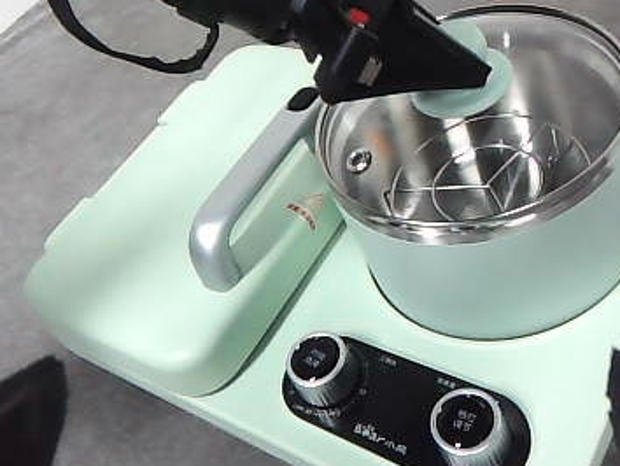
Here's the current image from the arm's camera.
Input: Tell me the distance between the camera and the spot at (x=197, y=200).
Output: 493 mm
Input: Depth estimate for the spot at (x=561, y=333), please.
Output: 388 mm
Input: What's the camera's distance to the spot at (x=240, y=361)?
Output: 434 mm
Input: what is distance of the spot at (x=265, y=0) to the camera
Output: 307 mm
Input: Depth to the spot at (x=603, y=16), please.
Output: 615 mm
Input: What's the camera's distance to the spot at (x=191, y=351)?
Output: 421 mm
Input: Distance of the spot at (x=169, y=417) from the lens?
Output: 505 mm
